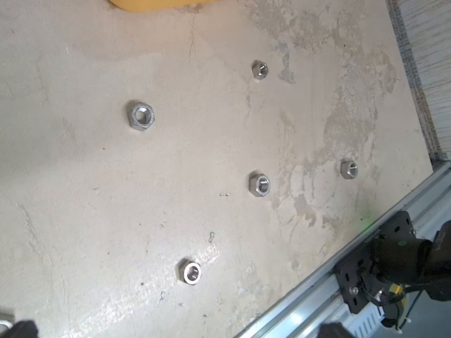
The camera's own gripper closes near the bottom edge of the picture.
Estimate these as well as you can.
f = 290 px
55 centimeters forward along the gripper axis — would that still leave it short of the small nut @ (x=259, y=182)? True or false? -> false
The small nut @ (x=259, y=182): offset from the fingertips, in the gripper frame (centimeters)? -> right: 9.5 centimeters / down: 8.7 centimeters / forward: 25.3 centimeters
